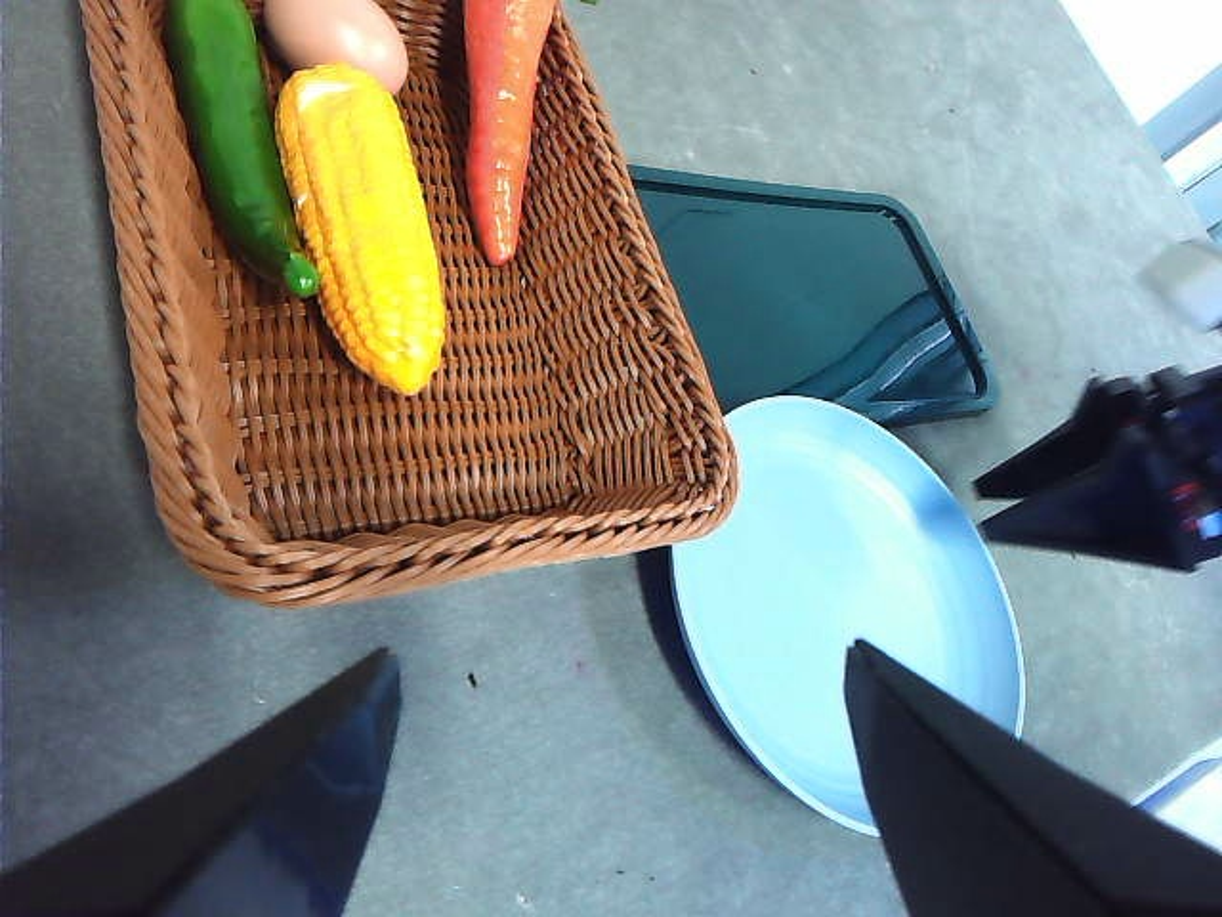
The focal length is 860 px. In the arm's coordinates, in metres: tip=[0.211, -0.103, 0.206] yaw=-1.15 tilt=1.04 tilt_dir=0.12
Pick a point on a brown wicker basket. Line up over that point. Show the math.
Brown wicker basket: pixel (575, 409)
Where the gripper would land: (343, 879)
Offset right in the picture ≈ 0.057 m
Offset up in the picture ≈ 0.179 m
Picture right, in the arm's axes = (cos(yaw), sin(yaw)) = (cos(-1.15), sin(-1.15)) = (0.408, -0.913)
Picture up, in the arm's axes = (-sin(yaw), cos(yaw)) = (0.913, 0.408)
Move = offset right × picture right + offset up × picture up = 0.057 × (0.408, -0.913) + 0.179 × (0.913, 0.408) = (0.187, 0.021) m
Target = tip + move = (0.211, -0.103) + (0.187, 0.021) = (0.398, -0.082) m
Length of the move = √(0.187² + 0.021²) = 0.188 m
Lined up to begin with (within 0.02 m)? 0.188 ≥ 0.02, so no
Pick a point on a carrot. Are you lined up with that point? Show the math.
Carrot: pixel (501, 115)
Where the gripper would land: (343, 879)
Offset right in the picture ≈ -0.001 m
Offset up in the picture ≈ 0.287 m
Picture right, in the arm's axes = (cos(yaw), sin(yaw)) = (cos(-1.15), sin(-1.15)) = (0.408, -0.913)
Picture up, in the arm's axes = (-sin(yaw), cos(yaw)) = (0.913, 0.408)
Move = offset right × picture right + offset up × picture up = -0.001 × (0.408, -0.913) + 0.287 × (0.913, 0.408) = (0.262, 0.118) m
Target = tip + move = (0.211, -0.103) + (0.262, 0.118) = (0.473, 0.015) m
Length of the move = √(0.262² + 0.118²) = 0.287 m
Lined up (within 0.02 m)? 0.287 ≥ 0.02, so no
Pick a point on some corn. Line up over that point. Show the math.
Corn: pixel (365, 218)
Where the gripper would land: (343, 879)
Offset right in the picture ≈ -0.043 m (measured in the arm's xy plane; from this camera angle, the point appears right of the landing spot)
Offset up in the picture ≈ 0.197 m
Picture right, in the arm's axes = (cos(yaw), sin(yaw)) = (cos(-1.15), sin(-1.15)) = (0.408, -0.913)
Picture up, in the arm's axes = (-sin(yaw), cos(yaw)) = (0.913, 0.408)
Move = offset right × picture right + offset up × picture up = -0.043 × (0.408, -0.913) + 0.197 × (0.913, 0.408) = (0.162, 0.120) m
Target = tip + move = (0.211, -0.103) + (0.162, 0.120) = (0.373, 0.017) m
Length of the move = √(0.162² + 0.120²) = 0.202 m
Lined up to begin with (within 0.02 m)? 0.202 ≥ 0.02, so no
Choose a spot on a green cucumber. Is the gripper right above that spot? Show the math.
Green cucumber: pixel (235, 134)
Where the gripper would land: (343, 879)
Offset right in the picture ≈ -0.093 m
Offset up in the picture ≈ 0.229 m
Picture right, in the arm's axes = (cos(yaw), sin(yaw)) = (cos(-1.15), sin(-1.15)) = (0.408, -0.913)
Picture up, in the arm's axes = (-sin(yaw), cos(yaw)) = (0.913, 0.408)
Move = offset right × picture right + offset up × picture up = -0.093 × (0.408, -0.913) + 0.229 × (0.913, 0.408) = (0.171, 0.178) m
Target = tip + move = (0.211, -0.103) + (0.171, 0.178) = (0.382, 0.075) m
Length of the move = √(0.171² + 0.178²) = 0.247 m
Lined up (within 0.02 m)? 0.247 ≥ 0.02, so no
